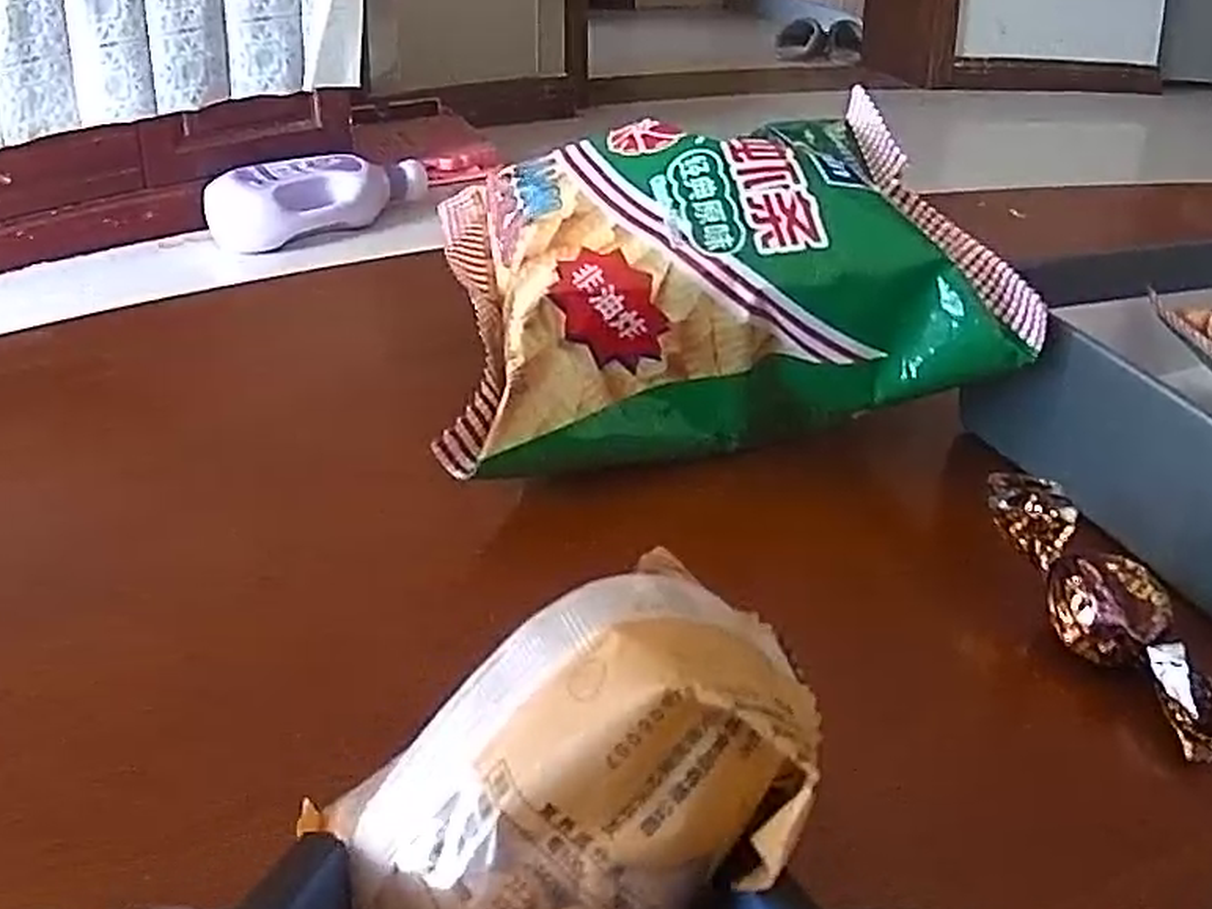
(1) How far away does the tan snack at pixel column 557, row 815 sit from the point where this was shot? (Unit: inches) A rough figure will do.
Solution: It's roughly 5 inches from the lens.
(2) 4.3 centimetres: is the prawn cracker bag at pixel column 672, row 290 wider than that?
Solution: yep
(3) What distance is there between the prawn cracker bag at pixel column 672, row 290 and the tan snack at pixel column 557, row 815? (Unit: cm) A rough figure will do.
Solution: That's roughly 15 centimetres.
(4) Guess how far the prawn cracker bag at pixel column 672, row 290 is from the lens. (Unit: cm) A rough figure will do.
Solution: Roughly 24 centimetres from the viewpoint.
